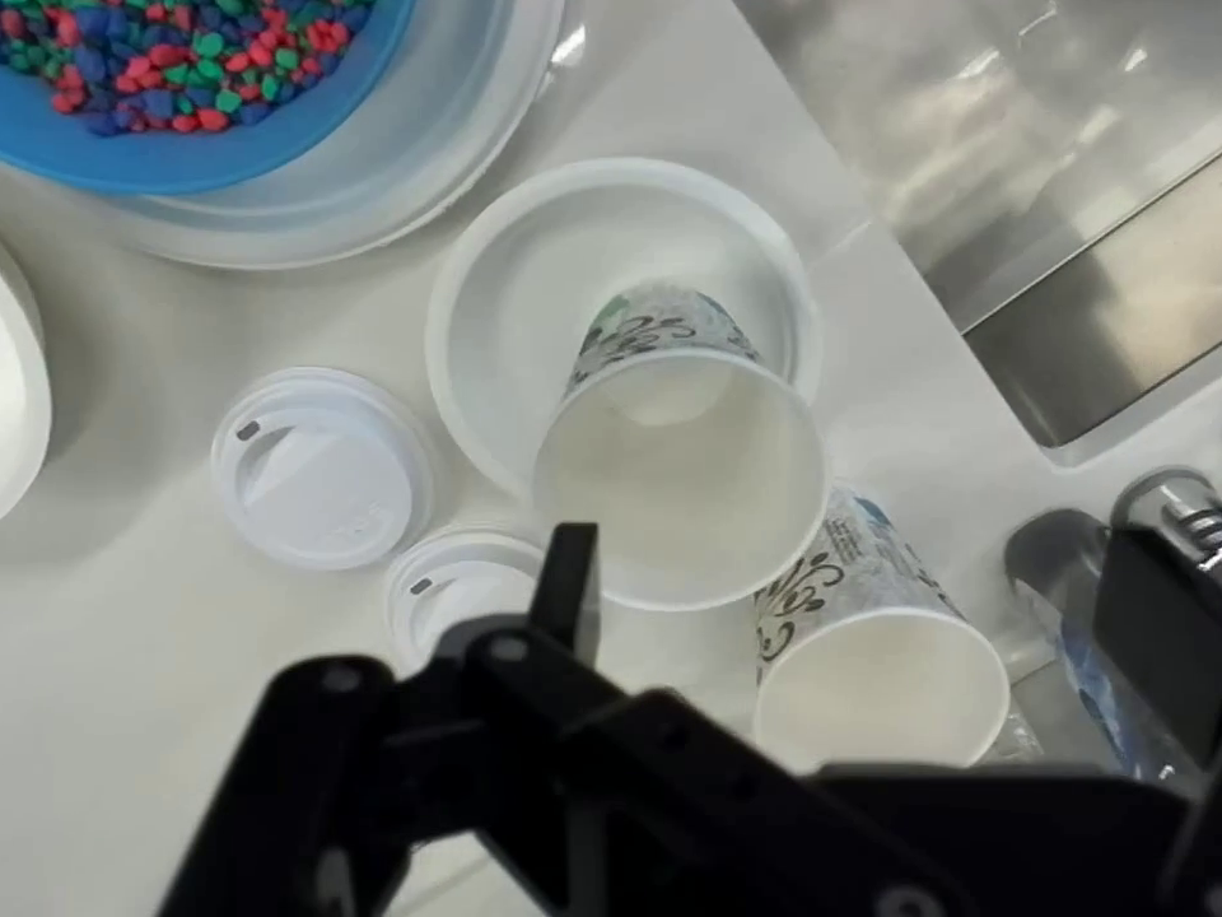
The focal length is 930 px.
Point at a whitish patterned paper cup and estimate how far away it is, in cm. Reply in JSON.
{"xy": [882, 676], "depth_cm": 34.3}
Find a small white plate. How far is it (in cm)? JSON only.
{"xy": [610, 224], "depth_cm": 34.8}
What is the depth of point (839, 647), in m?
0.341
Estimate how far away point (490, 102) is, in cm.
31.6
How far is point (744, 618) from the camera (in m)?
0.439
